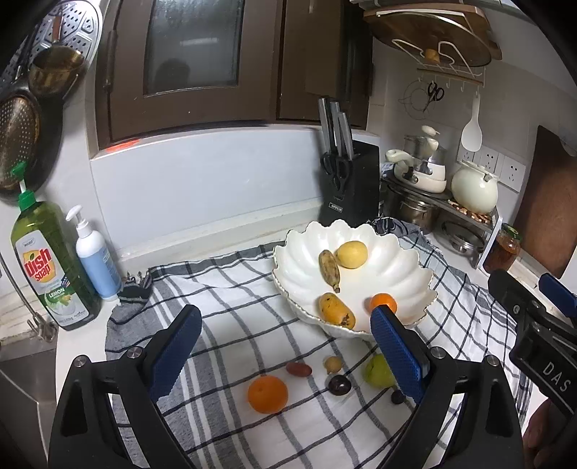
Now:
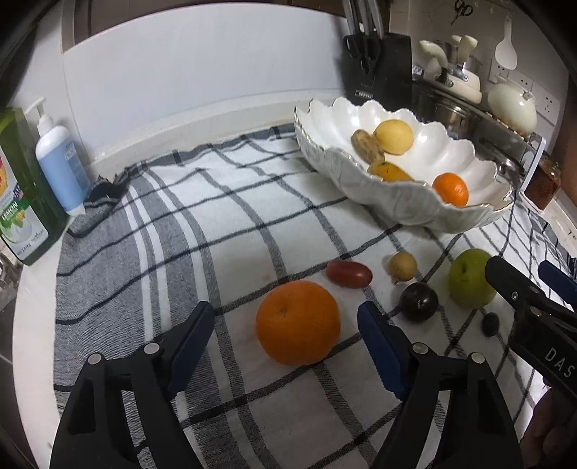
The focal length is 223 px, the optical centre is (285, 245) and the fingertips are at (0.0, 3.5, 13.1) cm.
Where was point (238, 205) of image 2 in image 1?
[236, 320]
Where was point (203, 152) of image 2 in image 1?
[208, 268]
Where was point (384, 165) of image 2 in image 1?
[328, 300]
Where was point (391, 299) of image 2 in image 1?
[324, 382]
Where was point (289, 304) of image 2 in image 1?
[262, 387]
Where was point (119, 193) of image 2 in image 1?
[147, 294]
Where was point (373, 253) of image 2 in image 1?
[318, 354]
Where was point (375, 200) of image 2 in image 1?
[319, 325]
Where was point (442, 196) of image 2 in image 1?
[371, 316]
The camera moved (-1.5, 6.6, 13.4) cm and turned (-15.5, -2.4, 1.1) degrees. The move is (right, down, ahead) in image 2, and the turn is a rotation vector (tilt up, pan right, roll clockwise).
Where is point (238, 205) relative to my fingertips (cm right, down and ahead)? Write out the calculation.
Match in image 1: (236, 320)
Lens distortion: too large to triangulate
Depth by eye ≈ 21.5 cm
Right of the camera ≈ -4.7 cm
Down from the camera ≈ -3.9 cm
Offset = (right, down, depth) - fingertips = (-4.7, -3.9, 21.5) - (0.0, 3.5, 13.1) = (-4.7, -7.4, 8.4) cm
Between the fingers? no
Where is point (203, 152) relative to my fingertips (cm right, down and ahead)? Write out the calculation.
Match in image 1: (208, 268)
Lens distortion: too large to triangulate
Depth by eye ≈ 28.3 cm
Right of the camera ≈ -11.8 cm
Down from the camera ≈ -13.3 cm
Offset = (right, down, depth) - fingertips = (-11.8, -13.3, 28.3) - (0.0, 3.5, 13.1) = (-11.8, -16.8, 15.2) cm
Between the fingers? no
